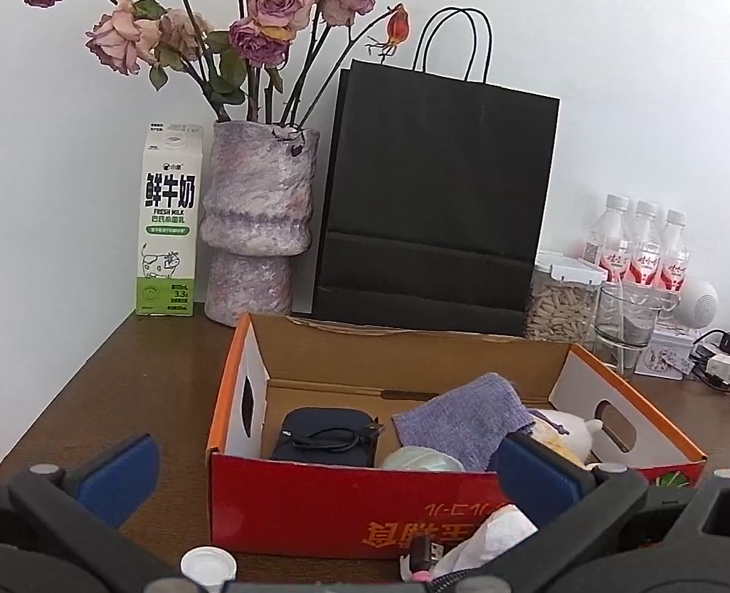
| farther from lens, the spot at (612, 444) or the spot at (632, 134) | the spot at (632, 134) |
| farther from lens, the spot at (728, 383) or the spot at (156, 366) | the spot at (728, 383) |
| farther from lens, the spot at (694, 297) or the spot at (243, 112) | the spot at (694, 297) |
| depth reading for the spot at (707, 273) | 78.1 cm |
